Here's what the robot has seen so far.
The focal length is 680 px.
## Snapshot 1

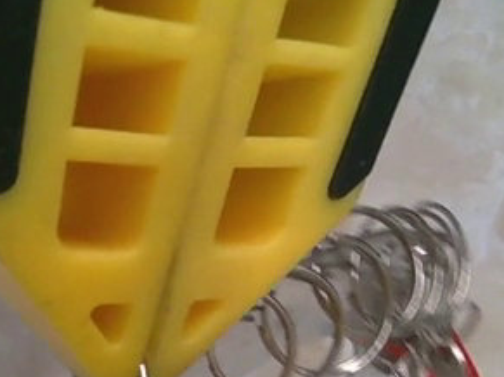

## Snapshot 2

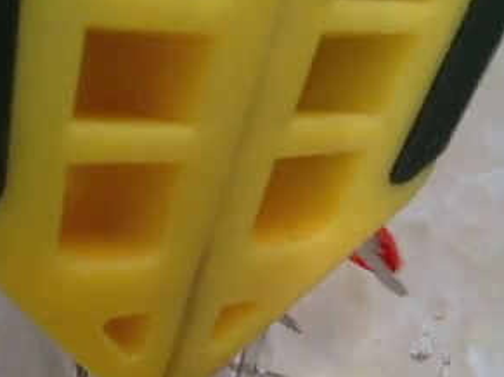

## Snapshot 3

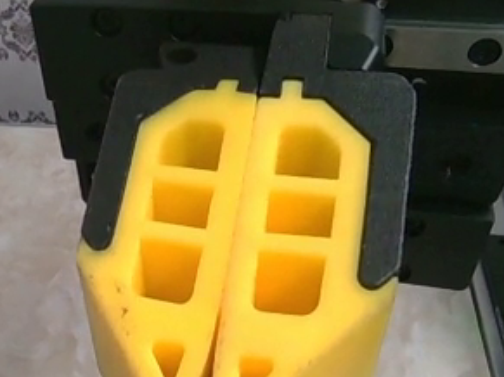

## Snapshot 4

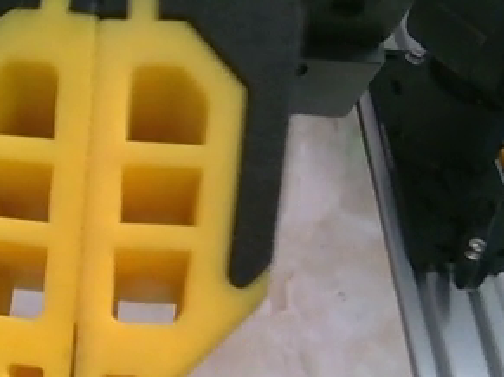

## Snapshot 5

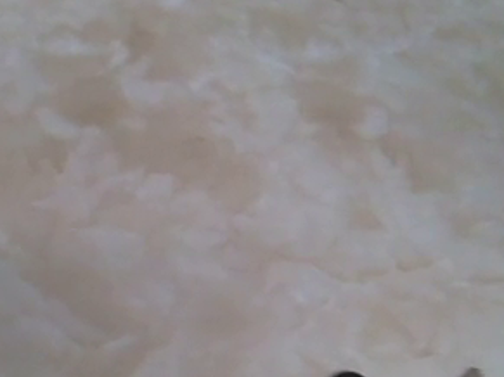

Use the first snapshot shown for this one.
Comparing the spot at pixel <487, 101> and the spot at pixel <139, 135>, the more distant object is the spot at pixel <487, 101>.
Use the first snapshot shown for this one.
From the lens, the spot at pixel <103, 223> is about 7.2 centimetres away.
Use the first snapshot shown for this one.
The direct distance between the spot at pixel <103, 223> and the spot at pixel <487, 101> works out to 30.3 centimetres.
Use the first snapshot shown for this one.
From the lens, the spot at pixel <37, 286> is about 6.5 centimetres away.
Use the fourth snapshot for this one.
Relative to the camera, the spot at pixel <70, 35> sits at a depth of 8.7 centimetres.
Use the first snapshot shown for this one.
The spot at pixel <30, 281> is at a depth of 6.5 centimetres.
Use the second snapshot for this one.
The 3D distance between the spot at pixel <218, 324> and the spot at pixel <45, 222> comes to 2.7 centimetres.
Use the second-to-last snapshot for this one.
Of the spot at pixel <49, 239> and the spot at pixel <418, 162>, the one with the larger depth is the spot at pixel <418, 162>.
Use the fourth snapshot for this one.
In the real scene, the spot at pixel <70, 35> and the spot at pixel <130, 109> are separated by 1.2 centimetres, point to point.
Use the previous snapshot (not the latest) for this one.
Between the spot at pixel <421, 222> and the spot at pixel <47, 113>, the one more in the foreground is the spot at pixel <47, 113>.
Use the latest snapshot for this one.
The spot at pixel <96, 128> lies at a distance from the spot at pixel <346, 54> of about 16.4 centimetres.
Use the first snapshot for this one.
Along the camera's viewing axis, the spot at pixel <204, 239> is 7.6 centimetres out.
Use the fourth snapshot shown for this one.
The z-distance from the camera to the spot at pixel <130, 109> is 9.1 centimetres.
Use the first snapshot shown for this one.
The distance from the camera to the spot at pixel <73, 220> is 7.2 centimetres.
